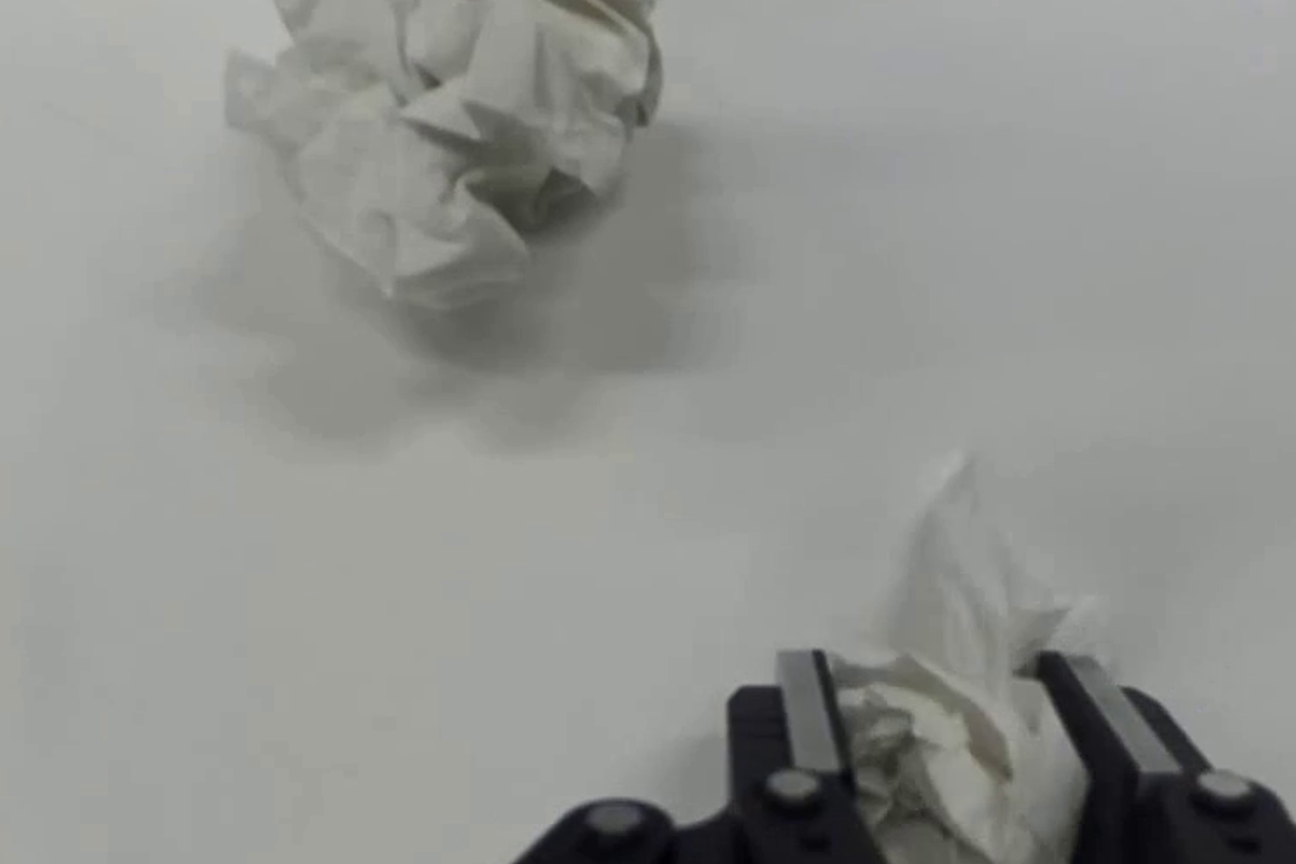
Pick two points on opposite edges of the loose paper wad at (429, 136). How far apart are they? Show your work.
True size ≈ 4.4 cm
Edges: (253, 136), (634, 136)
Apparent size = 634 - 253 = 381 px
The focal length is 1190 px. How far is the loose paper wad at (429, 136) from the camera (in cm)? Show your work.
Distance = focal length · true size / apparent size = 1190 · 4.4 / 381 = 13.7 cm
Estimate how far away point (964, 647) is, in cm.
16.7
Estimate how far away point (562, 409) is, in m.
0.168
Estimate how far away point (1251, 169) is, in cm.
16.8
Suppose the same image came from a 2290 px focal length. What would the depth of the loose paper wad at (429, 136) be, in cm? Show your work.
Distance = focal length · true size / apparent size = 2290 · 4.4 / 381 = 26.4 cm
